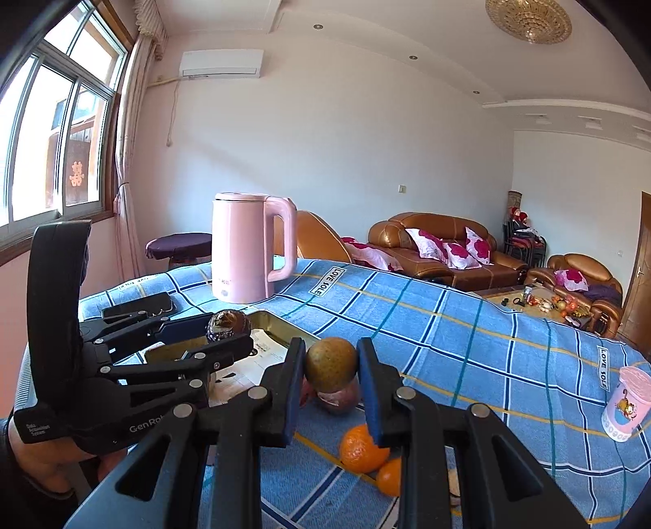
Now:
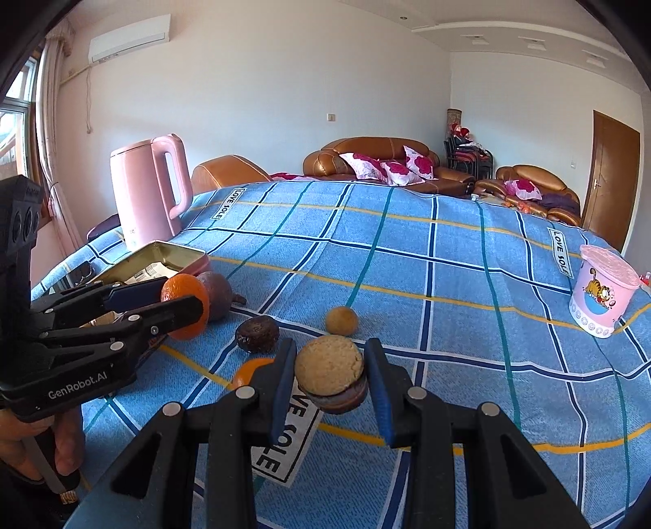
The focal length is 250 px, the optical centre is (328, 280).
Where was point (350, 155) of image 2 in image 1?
[416, 231]
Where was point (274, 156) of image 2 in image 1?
[343, 219]
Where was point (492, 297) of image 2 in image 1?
[549, 411]
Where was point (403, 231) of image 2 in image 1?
[488, 346]
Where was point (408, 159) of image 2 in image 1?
[468, 241]
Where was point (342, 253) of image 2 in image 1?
[441, 362]
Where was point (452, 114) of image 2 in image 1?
[513, 197]
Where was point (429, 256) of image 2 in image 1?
[507, 373]
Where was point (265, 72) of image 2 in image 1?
[346, 132]
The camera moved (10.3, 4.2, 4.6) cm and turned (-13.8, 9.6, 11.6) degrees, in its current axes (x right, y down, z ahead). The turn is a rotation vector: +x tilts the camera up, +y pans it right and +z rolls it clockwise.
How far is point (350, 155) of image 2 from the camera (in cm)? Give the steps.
Match in image 1: (416, 231)
Lens distortion: too large to triangulate
Estimated depth ≈ 223.7 cm
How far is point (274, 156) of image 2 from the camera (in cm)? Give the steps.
Match in image 1: (343, 219)
Lens distortion: too large to triangulate
Estimated depth ≈ 228.1 cm
